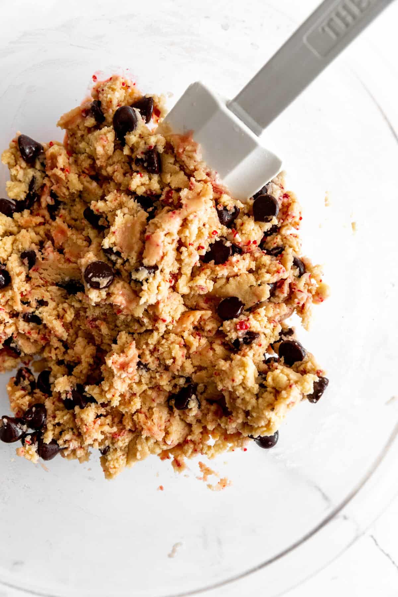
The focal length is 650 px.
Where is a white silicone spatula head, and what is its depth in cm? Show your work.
Position in the image: (224, 141)
Endpoints: (182, 95), (262, 183)
Size in the image = sqrt((262 - 182)^2 + (183 - 95)^2) = 119 px
True size: about 4.1 cm
Distance = focal length * true size / size in the image = 650 * 4.1 / 119 = 22.4 cm
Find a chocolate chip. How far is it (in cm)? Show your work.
Position in the image: (124, 122)
Endpoints: (121, 144), (127, 105)
Size in the image = sqrt((127 - 121)^2 + (144 - 105)^2) = 39 px
True size: about 1.3 cm
Distance = focal length * true size / size in the image = 650 * 1.3 / 39 = 21.7 cm
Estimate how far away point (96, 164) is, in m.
0.238
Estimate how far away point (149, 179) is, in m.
0.231
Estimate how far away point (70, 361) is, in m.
0.247
